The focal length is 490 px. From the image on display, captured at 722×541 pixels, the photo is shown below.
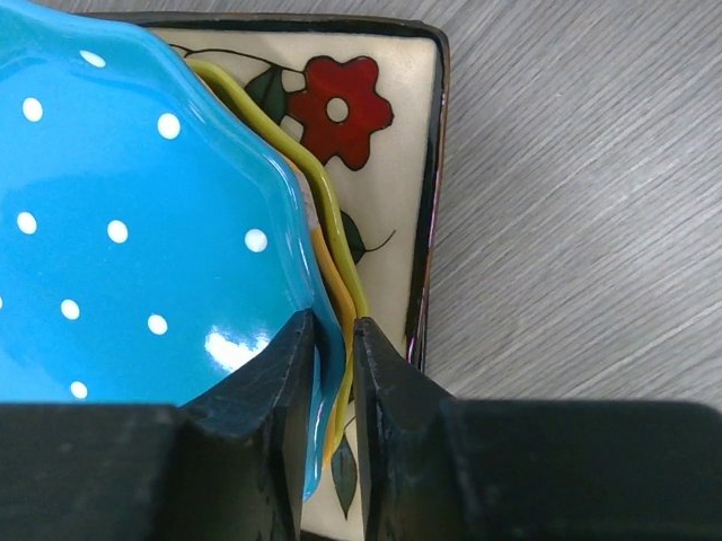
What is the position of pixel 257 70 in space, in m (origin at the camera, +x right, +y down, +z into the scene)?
(-0.037, -0.072, 0.174)

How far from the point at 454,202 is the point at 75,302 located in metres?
0.14

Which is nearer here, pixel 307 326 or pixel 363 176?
pixel 307 326

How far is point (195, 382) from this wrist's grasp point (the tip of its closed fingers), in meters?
0.05

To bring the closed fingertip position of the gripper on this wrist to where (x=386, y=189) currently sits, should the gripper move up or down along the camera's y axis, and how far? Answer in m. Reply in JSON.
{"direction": "up", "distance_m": 0.045}

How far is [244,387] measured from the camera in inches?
3.49

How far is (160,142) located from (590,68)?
0.15 metres

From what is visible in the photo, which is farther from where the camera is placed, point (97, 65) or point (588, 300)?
point (588, 300)

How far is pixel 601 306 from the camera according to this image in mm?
190

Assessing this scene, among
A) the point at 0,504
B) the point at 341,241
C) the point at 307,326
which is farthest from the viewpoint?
the point at 341,241

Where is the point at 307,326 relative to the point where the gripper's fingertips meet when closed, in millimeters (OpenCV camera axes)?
(-6, -2, -17)

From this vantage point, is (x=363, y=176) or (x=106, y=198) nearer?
(x=106, y=198)

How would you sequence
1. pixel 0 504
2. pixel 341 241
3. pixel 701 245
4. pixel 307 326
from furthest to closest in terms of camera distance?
pixel 701 245, pixel 341 241, pixel 307 326, pixel 0 504

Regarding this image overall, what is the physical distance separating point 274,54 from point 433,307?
11.7cm

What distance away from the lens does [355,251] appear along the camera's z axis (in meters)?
0.18

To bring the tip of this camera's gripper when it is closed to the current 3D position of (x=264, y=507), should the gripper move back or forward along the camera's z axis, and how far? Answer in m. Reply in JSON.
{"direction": "back", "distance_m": 0.088}

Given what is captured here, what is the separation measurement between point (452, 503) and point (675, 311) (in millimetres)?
181

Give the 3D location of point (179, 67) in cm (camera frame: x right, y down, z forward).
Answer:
(-4.8, -5.4, 12.8)

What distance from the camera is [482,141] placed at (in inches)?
7.46

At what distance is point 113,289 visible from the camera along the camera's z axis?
0.523 ft

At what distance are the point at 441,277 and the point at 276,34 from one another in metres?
0.11

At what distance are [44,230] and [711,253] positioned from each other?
9.07 inches

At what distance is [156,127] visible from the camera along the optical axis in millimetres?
139

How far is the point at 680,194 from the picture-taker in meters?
0.17

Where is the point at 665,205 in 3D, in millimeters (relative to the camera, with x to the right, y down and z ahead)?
(108, -23, 177)

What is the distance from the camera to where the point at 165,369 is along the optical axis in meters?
0.17

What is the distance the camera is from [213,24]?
0.17 metres
